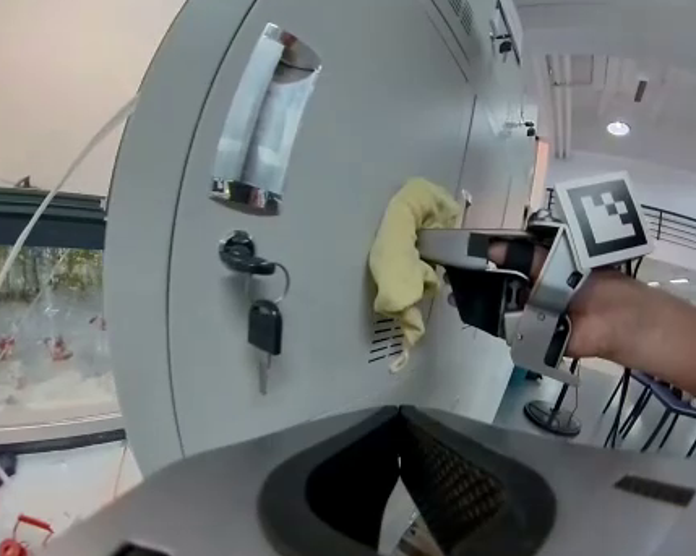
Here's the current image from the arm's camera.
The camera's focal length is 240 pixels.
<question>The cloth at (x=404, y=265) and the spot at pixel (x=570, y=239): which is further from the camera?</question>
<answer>the cloth at (x=404, y=265)</answer>
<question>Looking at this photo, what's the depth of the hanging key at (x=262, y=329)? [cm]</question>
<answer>roughly 12.1 cm</answer>
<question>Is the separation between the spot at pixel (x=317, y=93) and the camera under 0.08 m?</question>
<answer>no</answer>
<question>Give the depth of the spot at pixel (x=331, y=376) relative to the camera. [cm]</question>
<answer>roughly 21.2 cm</answer>
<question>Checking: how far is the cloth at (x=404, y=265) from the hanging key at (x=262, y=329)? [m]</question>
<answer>roughly 0.113 m</answer>
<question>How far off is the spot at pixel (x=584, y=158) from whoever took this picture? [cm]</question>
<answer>roughly 367.7 cm</answer>
